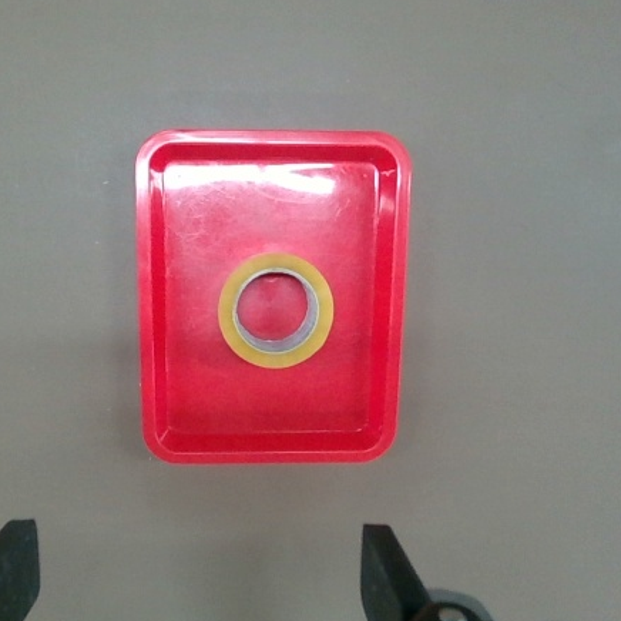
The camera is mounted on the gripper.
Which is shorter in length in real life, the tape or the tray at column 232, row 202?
tape
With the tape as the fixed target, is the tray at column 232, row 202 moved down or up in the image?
down
